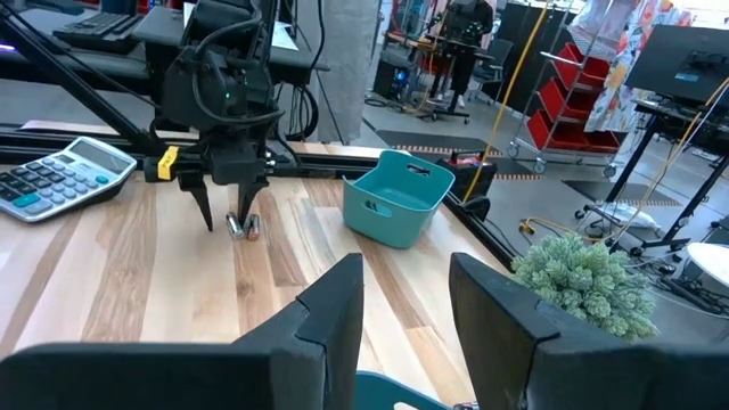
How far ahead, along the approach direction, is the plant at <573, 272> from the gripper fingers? Approx. 0.234 meters
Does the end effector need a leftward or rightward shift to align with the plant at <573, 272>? Right
